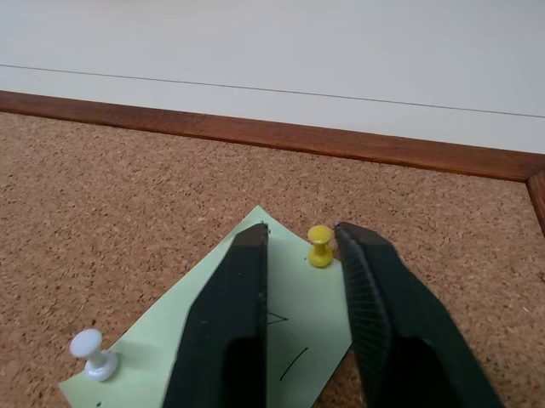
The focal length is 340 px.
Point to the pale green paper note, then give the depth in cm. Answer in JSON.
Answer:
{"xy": [298, 319], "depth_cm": 9.2}

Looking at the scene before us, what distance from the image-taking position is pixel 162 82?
0.752 feet

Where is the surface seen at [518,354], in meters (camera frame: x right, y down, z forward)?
(0.063, 0.038, 0.084)

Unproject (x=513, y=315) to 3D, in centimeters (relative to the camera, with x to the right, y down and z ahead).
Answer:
(6.7, 3.1, 9.1)

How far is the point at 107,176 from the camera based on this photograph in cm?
14.0

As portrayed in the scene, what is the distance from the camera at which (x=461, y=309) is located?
0.09m

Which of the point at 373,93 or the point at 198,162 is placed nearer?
the point at 198,162

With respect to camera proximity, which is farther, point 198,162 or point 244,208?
point 198,162

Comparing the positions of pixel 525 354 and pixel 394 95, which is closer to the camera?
pixel 525 354

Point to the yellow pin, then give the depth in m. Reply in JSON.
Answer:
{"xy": [321, 245], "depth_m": 0.099}

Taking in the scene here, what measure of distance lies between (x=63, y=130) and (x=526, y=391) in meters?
0.20

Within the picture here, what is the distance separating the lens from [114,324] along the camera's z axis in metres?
0.09

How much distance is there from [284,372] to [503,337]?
58 millimetres

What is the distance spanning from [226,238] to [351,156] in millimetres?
65

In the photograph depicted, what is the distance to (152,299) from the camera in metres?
0.10

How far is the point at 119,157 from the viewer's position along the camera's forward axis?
15.0cm

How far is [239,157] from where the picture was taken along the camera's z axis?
0.14 m

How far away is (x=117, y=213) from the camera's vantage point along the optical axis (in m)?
0.12

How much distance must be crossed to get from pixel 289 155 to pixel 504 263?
0.09 metres
